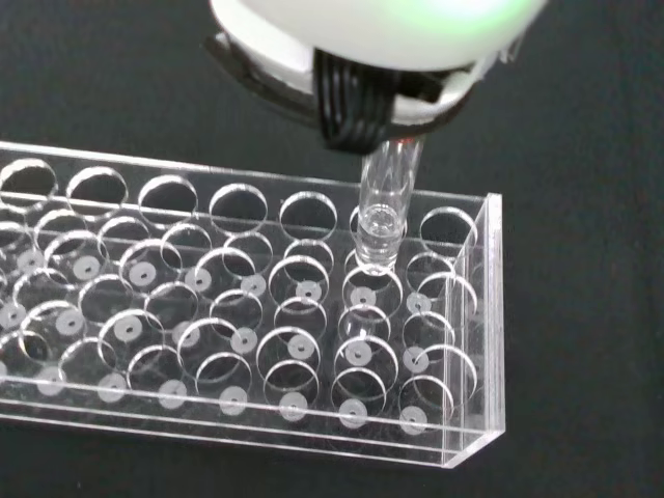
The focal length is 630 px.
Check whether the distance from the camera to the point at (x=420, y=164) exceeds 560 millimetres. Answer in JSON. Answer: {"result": false}
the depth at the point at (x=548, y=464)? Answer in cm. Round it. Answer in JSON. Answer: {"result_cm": 25}
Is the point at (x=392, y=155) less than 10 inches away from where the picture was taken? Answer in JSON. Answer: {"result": true}
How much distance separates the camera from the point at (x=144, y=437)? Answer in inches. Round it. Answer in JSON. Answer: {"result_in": 10}
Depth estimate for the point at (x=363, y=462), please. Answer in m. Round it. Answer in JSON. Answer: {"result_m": 0.25}
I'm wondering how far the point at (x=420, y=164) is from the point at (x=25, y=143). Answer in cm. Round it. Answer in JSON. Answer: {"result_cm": 19}
